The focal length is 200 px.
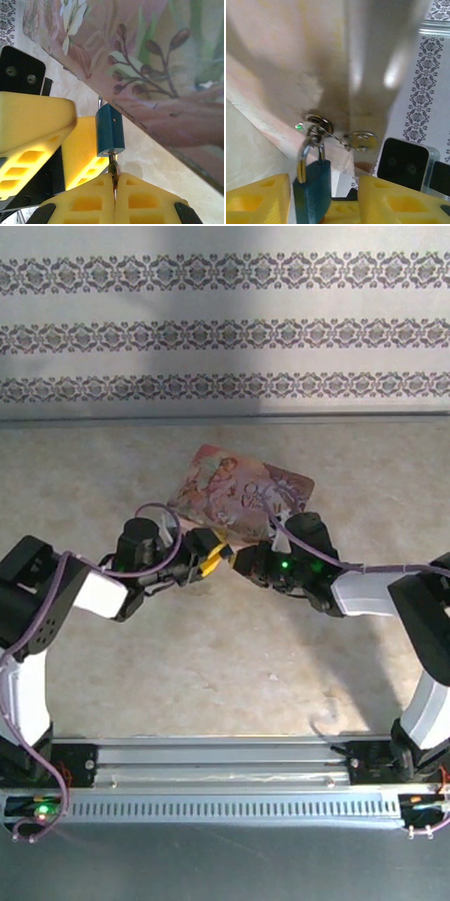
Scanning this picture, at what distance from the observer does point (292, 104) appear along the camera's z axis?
0.277 ft

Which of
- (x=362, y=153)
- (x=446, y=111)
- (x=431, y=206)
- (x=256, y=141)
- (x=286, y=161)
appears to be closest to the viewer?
(x=431, y=206)

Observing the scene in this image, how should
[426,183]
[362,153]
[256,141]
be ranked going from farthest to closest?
[426,183]
[256,141]
[362,153]

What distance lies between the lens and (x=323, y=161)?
9.8 centimetres

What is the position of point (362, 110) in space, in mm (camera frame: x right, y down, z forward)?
(9, 0, 72)

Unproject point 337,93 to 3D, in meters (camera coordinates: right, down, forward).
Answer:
(0.000, -0.006, 0.067)

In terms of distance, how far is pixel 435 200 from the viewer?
0.070m

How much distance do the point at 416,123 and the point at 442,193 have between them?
21.34 inches

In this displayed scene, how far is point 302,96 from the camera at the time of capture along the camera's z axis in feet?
0.248

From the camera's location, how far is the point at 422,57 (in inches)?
27.05

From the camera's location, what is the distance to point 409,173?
0.558 feet

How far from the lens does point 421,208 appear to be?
0.222 feet

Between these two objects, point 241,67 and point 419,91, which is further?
point 419,91

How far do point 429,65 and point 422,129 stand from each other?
21.6cm

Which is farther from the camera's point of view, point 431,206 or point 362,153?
point 362,153

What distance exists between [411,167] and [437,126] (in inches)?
21.81

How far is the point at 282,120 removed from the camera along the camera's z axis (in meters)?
0.106

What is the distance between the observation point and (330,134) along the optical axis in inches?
3.64

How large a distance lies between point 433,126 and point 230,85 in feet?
2.222

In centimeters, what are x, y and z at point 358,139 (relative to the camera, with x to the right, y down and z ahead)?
(0.9, 1.3, 9.3)

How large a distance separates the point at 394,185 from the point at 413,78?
66.3cm

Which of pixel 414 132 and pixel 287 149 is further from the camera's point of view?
pixel 414 132
